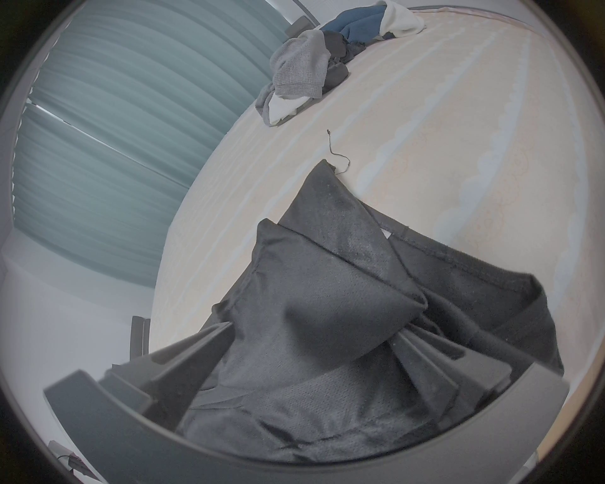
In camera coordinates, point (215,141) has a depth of 1151 mm.
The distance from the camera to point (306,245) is 125 mm.
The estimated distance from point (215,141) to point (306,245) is 1533 mm.
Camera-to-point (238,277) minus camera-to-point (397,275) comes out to 108 mm.
